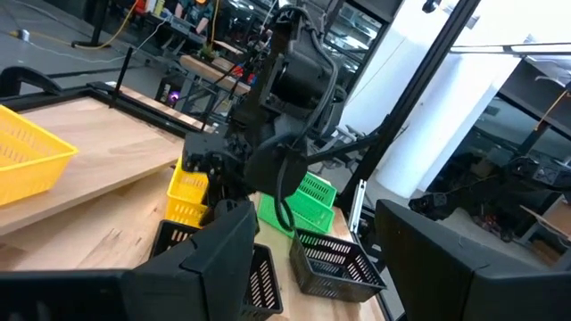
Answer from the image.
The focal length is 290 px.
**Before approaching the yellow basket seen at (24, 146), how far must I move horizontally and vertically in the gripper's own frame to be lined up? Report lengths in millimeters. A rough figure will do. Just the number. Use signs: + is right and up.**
-313, -38

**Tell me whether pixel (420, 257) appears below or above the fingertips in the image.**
below

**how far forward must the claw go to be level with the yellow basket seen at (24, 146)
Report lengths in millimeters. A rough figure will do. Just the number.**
217

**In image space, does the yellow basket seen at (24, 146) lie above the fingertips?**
yes

